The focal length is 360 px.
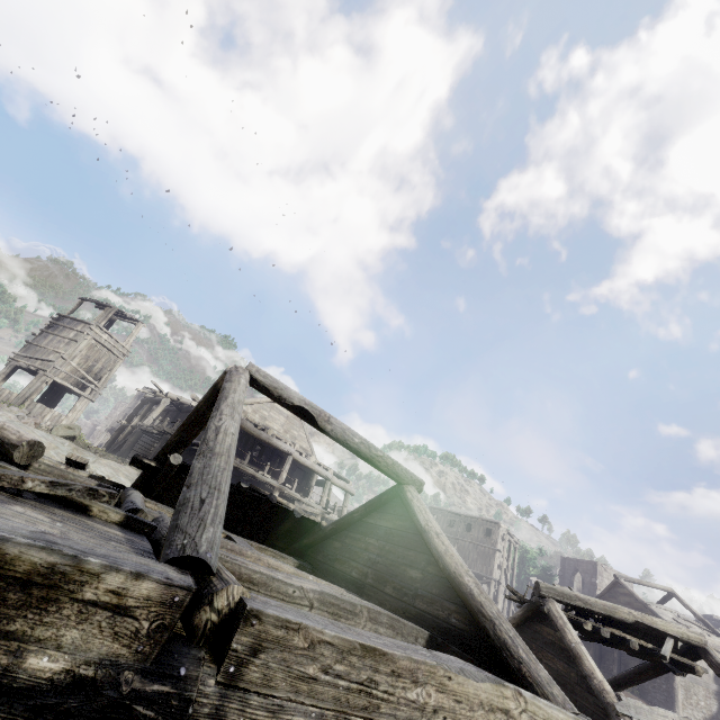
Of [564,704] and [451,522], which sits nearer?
[564,704]

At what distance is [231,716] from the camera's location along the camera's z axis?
210cm

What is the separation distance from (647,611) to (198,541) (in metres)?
40.6

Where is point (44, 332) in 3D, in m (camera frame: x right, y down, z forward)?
(-20.52, -1.79, 23.41)

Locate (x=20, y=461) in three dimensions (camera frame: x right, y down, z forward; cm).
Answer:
(-588, 177, 624)

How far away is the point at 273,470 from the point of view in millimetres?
25219

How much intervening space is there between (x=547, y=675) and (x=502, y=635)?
62cm

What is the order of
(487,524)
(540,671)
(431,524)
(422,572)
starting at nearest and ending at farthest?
(540,671), (422,572), (431,524), (487,524)

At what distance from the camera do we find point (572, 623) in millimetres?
11047

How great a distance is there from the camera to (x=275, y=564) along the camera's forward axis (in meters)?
6.60

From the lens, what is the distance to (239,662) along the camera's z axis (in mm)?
2240

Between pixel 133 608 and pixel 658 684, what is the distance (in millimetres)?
39779

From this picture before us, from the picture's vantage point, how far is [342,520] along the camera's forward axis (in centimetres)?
945

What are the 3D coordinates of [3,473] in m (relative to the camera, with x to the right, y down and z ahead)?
(-3.12, 0.99, 3.16)

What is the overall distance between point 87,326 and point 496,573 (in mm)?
43728

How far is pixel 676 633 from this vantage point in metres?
10.9

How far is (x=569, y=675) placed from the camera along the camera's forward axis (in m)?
9.49

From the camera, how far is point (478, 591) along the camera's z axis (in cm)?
560

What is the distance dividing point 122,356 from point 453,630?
90.1 feet

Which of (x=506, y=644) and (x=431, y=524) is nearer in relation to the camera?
(x=506, y=644)

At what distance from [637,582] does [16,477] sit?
146 feet

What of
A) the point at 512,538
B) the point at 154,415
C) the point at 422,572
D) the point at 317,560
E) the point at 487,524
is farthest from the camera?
the point at 512,538

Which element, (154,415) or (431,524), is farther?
(154,415)
